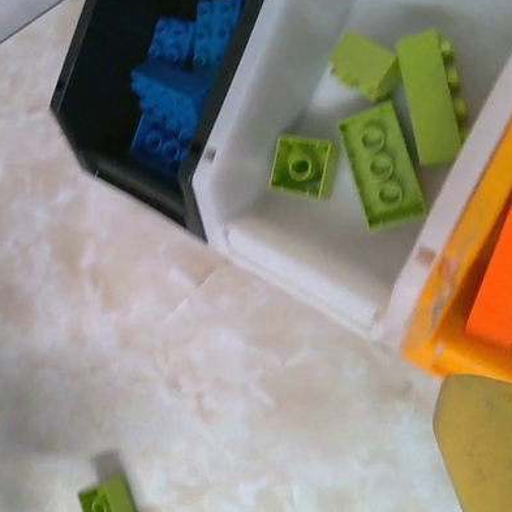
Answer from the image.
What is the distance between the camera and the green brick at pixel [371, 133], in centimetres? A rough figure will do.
~28cm.
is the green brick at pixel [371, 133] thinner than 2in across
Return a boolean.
True
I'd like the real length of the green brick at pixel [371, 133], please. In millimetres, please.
~64mm.
